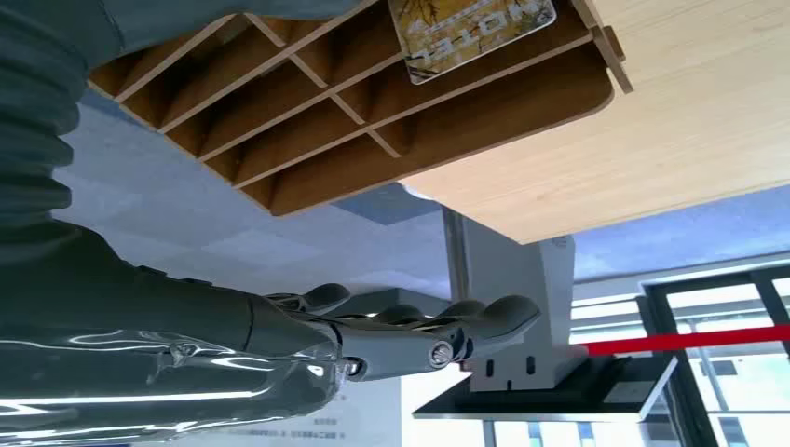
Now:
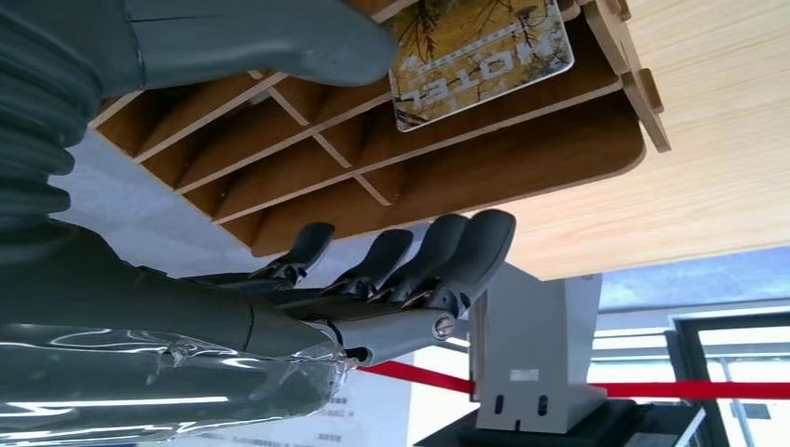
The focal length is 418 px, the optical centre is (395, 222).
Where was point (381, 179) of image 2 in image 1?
[391, 133]
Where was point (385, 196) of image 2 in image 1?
[395, 149]
